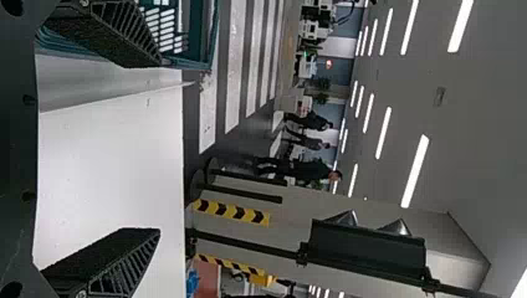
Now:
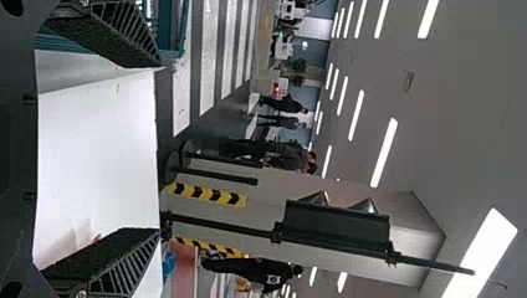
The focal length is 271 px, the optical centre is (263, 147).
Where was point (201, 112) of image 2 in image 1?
[227, 130]
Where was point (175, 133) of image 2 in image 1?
[201, 150]
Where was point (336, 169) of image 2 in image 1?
[363, 188]
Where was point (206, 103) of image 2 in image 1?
[232, 121]
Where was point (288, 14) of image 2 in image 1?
[312, 34]
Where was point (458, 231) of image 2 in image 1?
[505, 259]
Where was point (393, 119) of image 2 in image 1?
[424, 137]
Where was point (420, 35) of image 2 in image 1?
[450, 50]
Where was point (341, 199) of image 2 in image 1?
[369, 219]
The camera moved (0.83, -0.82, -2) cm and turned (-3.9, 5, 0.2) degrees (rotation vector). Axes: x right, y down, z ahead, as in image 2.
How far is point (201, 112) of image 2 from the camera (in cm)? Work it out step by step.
Same point in image 1: (227, 130)
Lens distortion: small
Corrected for the turn = (227, 130) rotated by (3.9, -5, -0.2) degrees = (202, 111)
Disparity in x = 202 − 201 = 1 px, too small to triangulate
Estimated depth ≈ 338.1 cm
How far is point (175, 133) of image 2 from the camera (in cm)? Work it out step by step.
Same point in image 1: (201, 150)
Lens distortion: small
Corrected for the turn = (201, 150) rotated by (3.9, -5, -0.2) degrees = (175, 132)
Disparity in y = 132 − 133 = -1 px, too small to triangulate
Estimated depth ≈ 271.6 cm
